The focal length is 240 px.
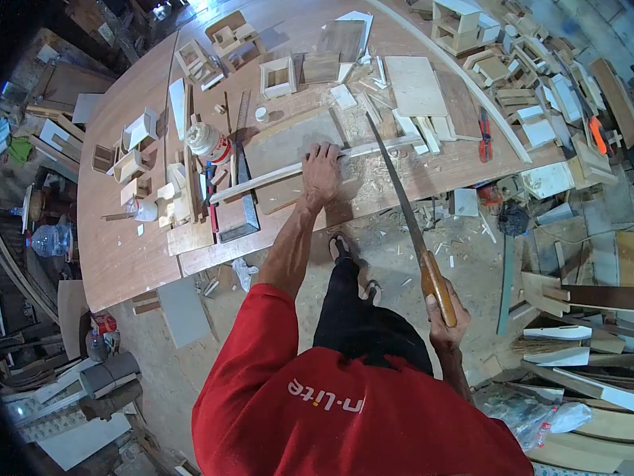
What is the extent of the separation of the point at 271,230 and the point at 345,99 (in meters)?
0.381

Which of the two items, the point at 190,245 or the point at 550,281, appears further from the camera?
the point at 550,281

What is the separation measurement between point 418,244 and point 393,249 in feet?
2.852

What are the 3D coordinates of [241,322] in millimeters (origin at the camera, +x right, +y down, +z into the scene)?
(-108, 117, 318)

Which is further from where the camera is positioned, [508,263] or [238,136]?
[508,263]

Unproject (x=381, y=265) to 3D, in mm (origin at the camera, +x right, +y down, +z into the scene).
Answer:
(345, 149, 1266)

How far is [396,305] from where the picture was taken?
4.053 feet

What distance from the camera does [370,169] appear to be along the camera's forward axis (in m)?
0.544

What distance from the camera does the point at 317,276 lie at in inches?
51.88

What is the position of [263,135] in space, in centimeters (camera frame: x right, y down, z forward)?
(-14.2, -26.1, 57.6)

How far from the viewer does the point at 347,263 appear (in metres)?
1.132

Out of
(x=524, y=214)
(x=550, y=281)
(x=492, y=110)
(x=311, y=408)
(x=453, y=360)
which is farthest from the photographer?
(x=524, y=214)

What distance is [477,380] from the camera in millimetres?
1131

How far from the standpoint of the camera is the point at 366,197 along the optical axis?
54.2 cm

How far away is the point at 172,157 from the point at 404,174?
70.0 cm

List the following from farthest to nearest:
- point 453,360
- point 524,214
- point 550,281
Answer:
1. point 524,214
2. point 550,281
3. point 453,360

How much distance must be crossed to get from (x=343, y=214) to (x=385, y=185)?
119 mm

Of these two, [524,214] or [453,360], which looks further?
[524,214]

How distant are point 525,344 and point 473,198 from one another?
42.25 inches

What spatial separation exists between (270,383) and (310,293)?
1.141 m

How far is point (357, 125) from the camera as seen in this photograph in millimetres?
551

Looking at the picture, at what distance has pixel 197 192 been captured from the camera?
611mm

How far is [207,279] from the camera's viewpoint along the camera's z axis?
144.8 cm
